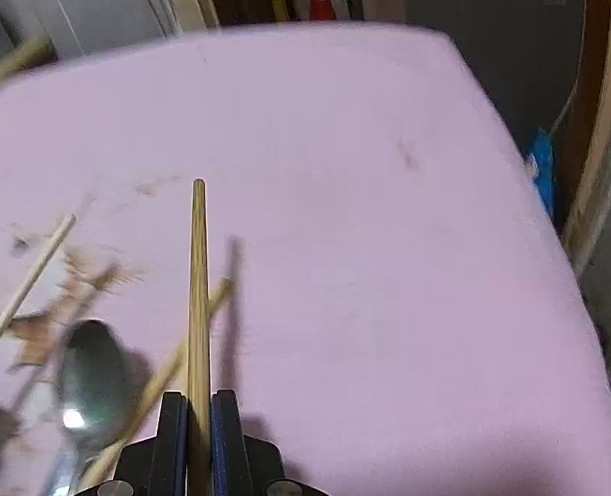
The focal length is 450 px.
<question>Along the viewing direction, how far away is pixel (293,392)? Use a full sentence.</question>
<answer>The estimated depth of pixel (293,392) from the camera is 142 mm.</answer>
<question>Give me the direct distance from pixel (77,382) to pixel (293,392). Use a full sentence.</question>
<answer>Pixel (77,382) and pixel (293,392) sit about 72 mm from each other.</answer>
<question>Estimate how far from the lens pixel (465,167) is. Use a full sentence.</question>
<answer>Measured from the camera, pixel (465,167) is 210 mm away.</answer>
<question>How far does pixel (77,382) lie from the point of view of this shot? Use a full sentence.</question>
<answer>Looking through the camera, pixel (77,382) is about 129 mm away.</answer>
